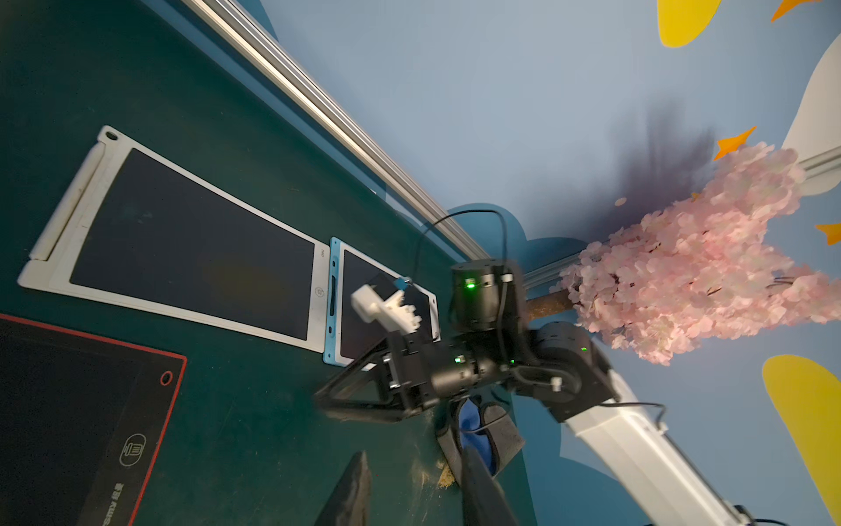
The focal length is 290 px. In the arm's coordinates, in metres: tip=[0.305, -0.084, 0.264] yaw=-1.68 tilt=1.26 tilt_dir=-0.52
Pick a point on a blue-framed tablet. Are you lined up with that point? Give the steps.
Blue-framed tablet: at (346, 273)
Going straight down, the gripper lands at: (164, 473)
Gap right in the picture ≈ 0.130 m
Gap up in the picture ≈ 0.242 m
Picture right, in the arm's axes = (cos(yaw), sin(yaw)) = (cos(-1.68), sin(-1.68)) = (-0.109, -0.994)
Picture up, in the arm's axes = (-sin(yaw), cos(yaw)) = (0.994, -0.109)
Move = gap right × picture right + gap up × picture up = 0.130 × (-0.109, -0.994) + 0.242 × (0.994, -0.109) = (0.226, -0.156) m
Target = tip + move = (0.305, -0.084) + (0.226, -0.156) = (0.531, -0.240) m
Distance to move = √(0.226² + (-0.156)²) = 0.275 m
Lined up (within 0.02 m)? 0.275 ≥ 0.02, so no
